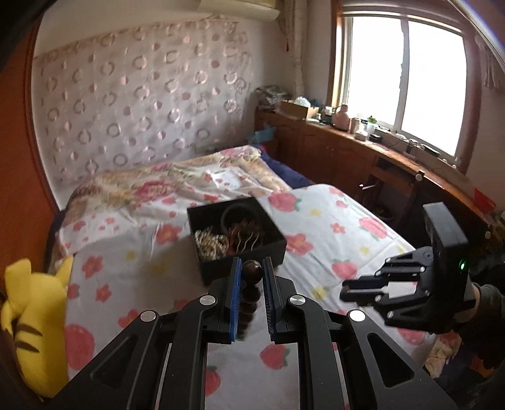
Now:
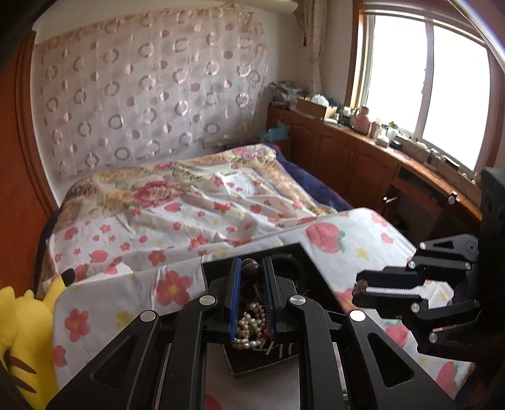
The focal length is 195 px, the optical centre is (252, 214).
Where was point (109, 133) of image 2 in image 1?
[107, 140]
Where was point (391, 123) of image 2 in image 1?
[370, 118]
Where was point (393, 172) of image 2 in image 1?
[372, 162]
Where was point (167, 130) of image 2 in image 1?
[162, 137]
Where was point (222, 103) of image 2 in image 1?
[211, 109]
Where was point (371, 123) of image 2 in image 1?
[351, 119]
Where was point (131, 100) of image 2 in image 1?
[127, 110]
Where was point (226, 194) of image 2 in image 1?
[215, 188]
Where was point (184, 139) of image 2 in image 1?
[177, 145]
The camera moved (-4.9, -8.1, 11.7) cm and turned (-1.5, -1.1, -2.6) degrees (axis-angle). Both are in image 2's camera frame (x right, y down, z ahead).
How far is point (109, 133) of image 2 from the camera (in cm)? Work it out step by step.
In image 1: (107, 140)
Lens distortion: too large to triangulate
Depth by eye ≈ 130.9 cm
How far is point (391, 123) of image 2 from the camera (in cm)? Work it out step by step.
In image 1: (370, 118)
Lens distortion: too large to triangulate
Depth by eye ≈ 115.0 cm
